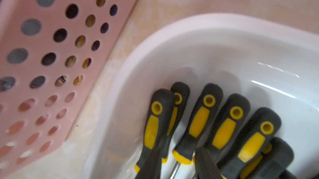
Could you estimate how far the pink perforated basket at column 34, row 58 is from the fingertips of the gripper?
A) 0.068 m
B) 0.096 m
B
